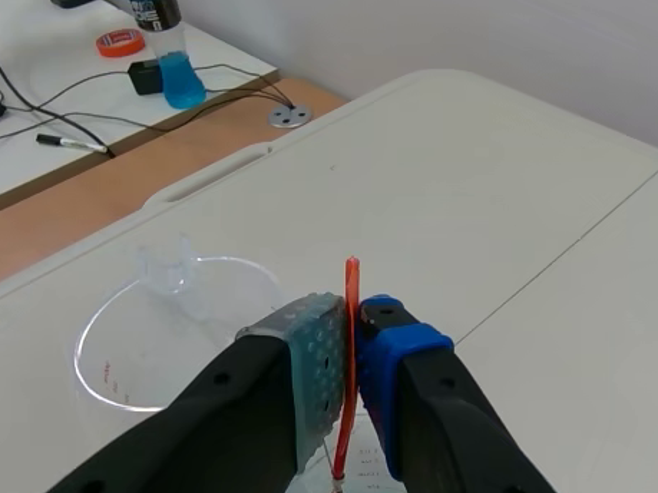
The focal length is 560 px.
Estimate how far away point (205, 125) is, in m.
0.941
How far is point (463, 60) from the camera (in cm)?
75.0
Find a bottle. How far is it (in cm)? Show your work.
Pixel: (154, 0)
Edges: (146, 40), (182, 28)
Size in the image = √((182 - 146)² + (40 - 28)²) = 38 px
Real size ≈ 5.9 cm
Depth = focal length · real size / size in the image = 560 · 5.9 / 38 = 86.9 cm
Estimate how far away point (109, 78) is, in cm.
104.8
